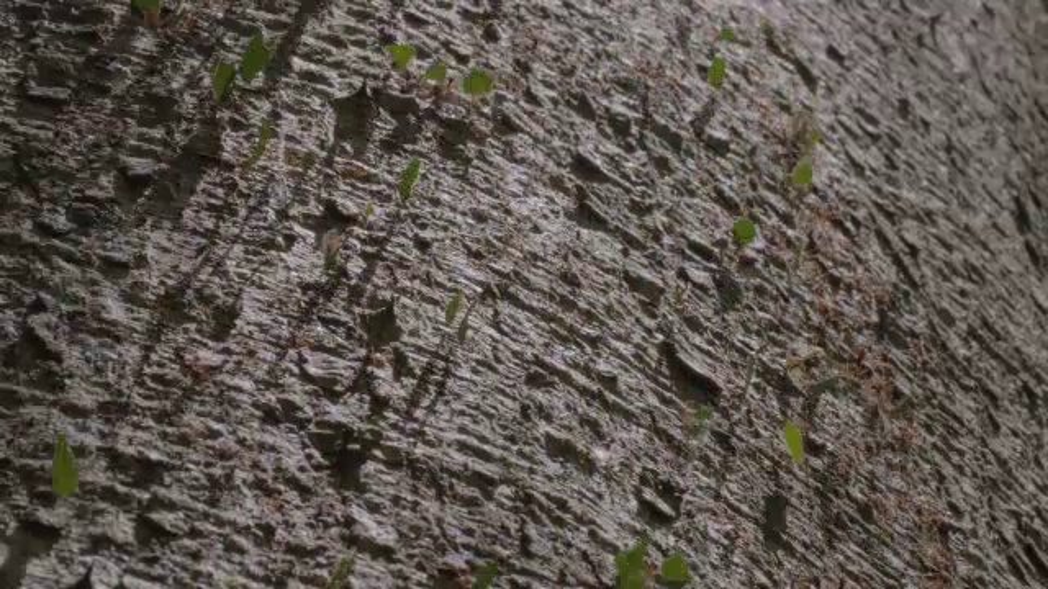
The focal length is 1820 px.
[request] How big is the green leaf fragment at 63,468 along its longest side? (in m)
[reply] 0.015 meters
